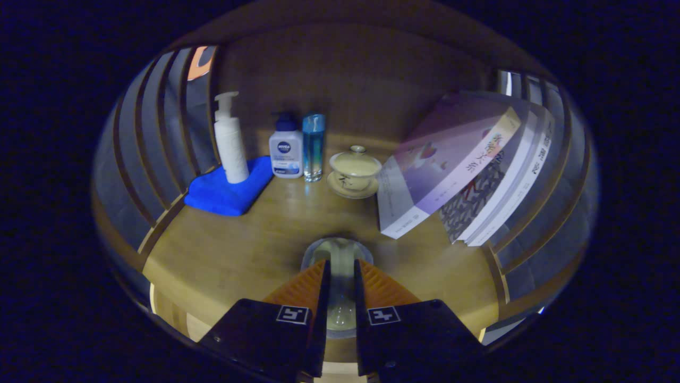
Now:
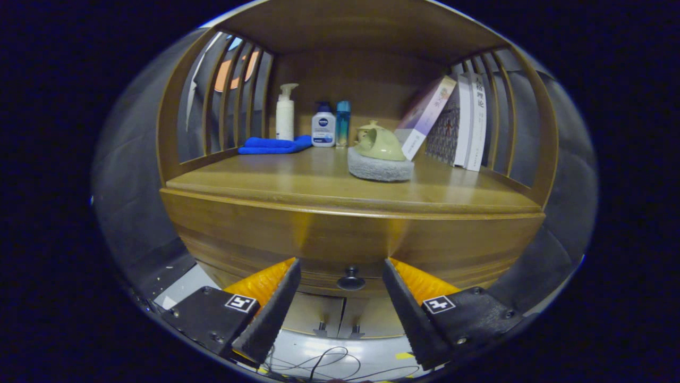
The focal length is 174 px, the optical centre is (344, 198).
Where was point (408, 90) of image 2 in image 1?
[423, 94]
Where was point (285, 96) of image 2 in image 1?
[223, 112]
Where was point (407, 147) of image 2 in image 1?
[396, 227]
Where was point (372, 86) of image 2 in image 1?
[366, 84]
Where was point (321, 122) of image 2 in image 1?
[281, 147]
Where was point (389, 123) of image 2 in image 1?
[382, 148]
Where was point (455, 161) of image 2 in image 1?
[457, 237]
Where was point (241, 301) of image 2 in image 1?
on the gripper
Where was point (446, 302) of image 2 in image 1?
on the gripper
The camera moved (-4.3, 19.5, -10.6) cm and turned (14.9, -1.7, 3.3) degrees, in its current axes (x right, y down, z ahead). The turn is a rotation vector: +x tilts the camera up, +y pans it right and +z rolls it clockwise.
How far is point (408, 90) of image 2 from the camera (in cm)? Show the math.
In image 1: (423, 94)
Lens distortion: too large to triangulate
Estimated depth ~ 35.9 cm
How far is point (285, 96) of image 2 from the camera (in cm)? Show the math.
In image 1: (223, 112)
Lens distortion: too large to triangulate
Estimated depth ~ 33.1 cm
